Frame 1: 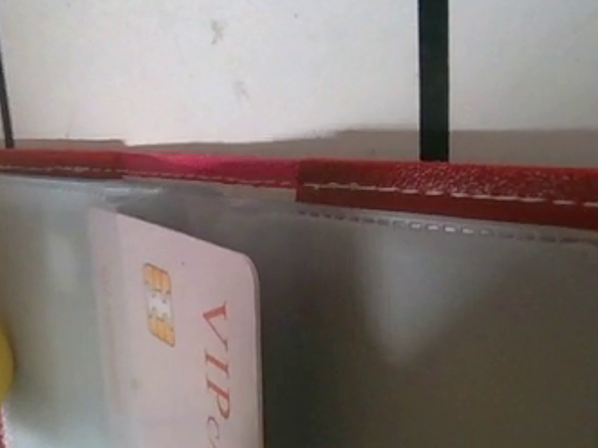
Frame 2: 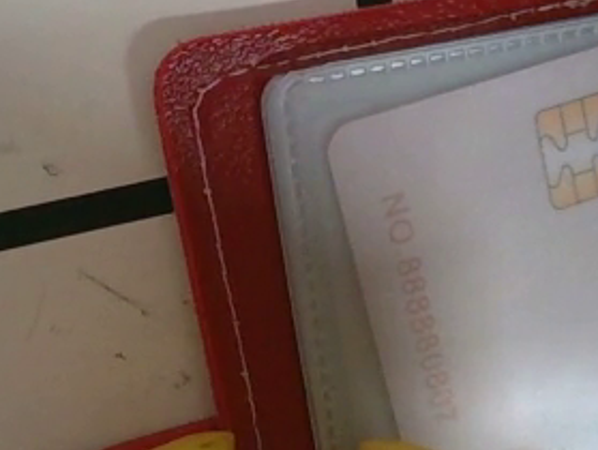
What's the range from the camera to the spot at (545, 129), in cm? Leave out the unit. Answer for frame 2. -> 9.0
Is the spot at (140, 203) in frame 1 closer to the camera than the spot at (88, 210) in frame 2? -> no
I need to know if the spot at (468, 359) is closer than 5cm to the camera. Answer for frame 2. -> no
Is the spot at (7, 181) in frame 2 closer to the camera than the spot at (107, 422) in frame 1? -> yes
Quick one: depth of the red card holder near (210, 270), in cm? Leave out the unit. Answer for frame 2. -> 8.9
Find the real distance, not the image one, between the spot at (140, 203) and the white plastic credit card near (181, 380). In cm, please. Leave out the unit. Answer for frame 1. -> 3.1
